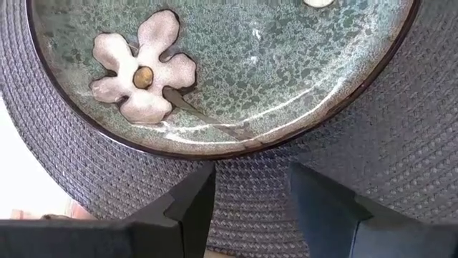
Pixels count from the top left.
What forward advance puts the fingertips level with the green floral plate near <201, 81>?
roughly 1.6 inches
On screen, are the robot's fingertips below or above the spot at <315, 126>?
below
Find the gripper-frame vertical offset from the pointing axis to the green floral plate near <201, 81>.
up by 1.4 inches
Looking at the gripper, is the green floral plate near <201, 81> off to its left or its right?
left
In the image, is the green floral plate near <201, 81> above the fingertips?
yes
